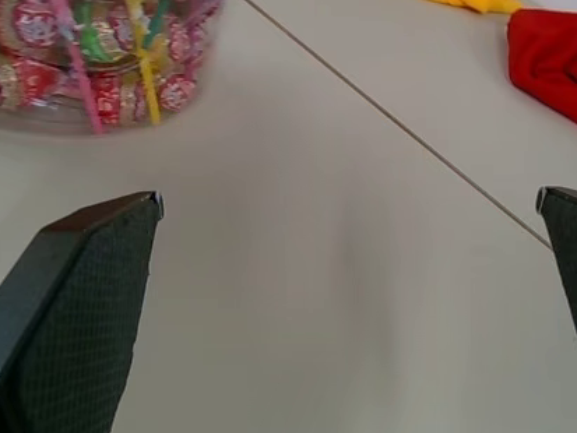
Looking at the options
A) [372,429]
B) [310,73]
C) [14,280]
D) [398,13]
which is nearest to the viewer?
[14,280]

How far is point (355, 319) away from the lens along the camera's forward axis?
204 mm

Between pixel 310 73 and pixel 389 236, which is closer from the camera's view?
pixel 389 236

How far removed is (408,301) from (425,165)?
0.346 feet

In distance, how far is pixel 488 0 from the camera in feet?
1.766

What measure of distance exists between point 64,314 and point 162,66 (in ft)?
0.615

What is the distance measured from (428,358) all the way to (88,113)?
6.45 inches

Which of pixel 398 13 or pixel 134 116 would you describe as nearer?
pixel 134 116

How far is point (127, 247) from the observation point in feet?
0.292

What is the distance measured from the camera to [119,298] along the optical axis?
3.34 inches

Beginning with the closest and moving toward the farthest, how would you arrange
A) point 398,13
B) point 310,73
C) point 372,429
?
point 372,429 < point 310,73 < point 398,13

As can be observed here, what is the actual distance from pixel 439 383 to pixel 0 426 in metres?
0.156

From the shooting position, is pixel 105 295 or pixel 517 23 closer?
pixel 105 295

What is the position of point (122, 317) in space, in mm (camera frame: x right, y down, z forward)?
(-25, 15, 86)

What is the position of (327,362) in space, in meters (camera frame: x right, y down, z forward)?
(0.013, 0.048, 0.188)

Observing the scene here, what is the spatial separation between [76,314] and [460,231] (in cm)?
21.4

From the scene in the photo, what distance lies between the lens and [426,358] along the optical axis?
19.7 cm

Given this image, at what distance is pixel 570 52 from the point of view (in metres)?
0.413

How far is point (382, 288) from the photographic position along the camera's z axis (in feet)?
0.715

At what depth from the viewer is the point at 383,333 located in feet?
0.660

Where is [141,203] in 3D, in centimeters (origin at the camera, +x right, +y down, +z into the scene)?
(-2.5, -0.2, 9.8)

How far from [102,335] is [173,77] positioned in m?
0.188

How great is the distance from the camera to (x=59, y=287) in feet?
0.225
